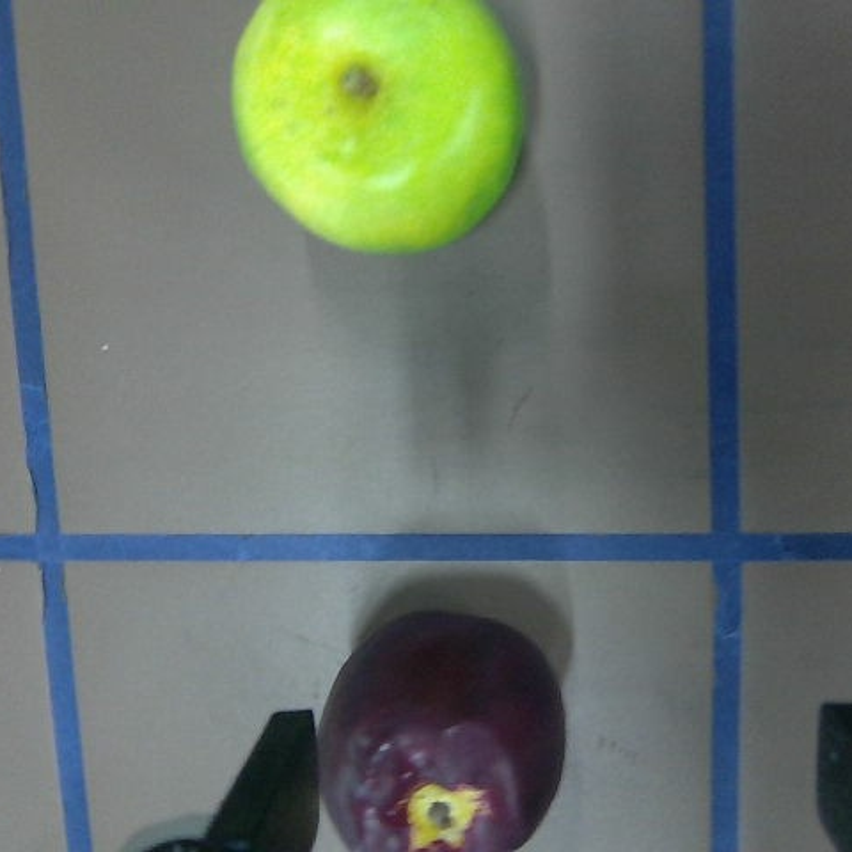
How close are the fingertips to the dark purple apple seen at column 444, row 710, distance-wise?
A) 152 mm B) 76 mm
B
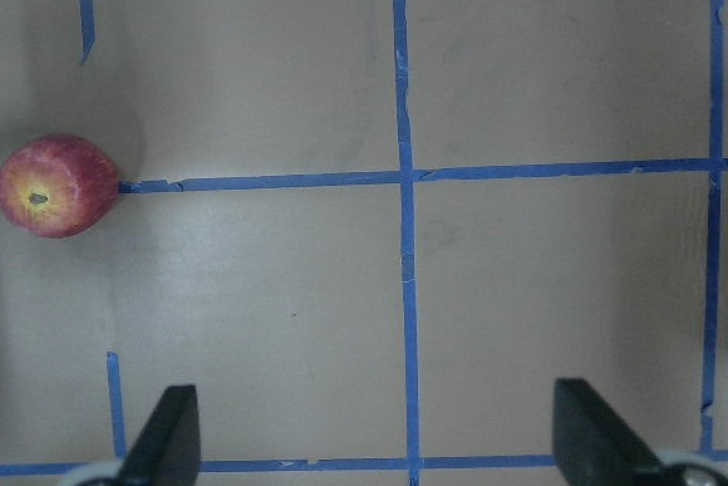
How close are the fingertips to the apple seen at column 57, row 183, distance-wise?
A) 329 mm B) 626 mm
A
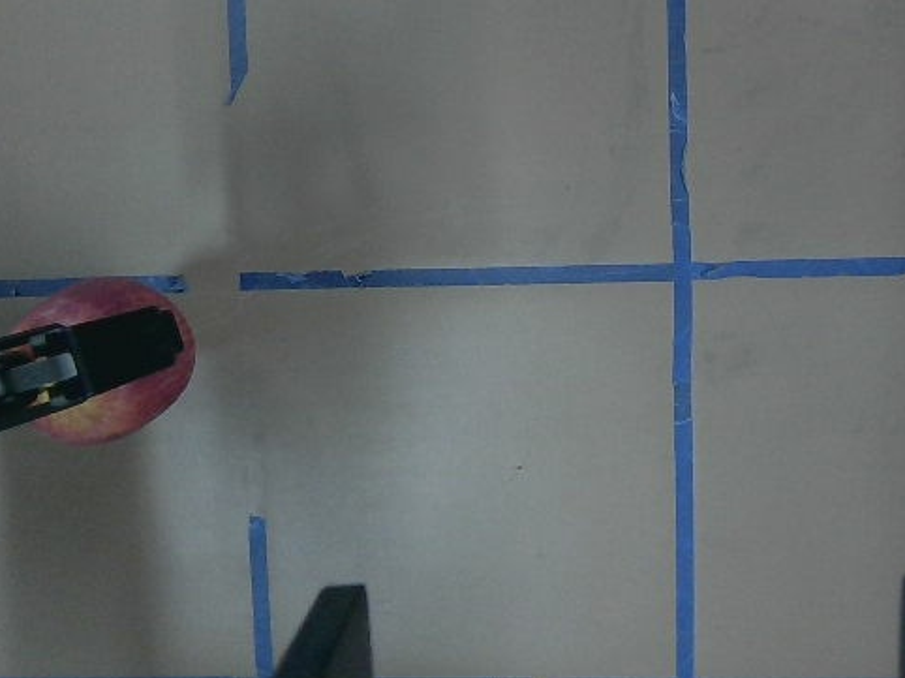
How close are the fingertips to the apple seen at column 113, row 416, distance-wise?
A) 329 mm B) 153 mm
A
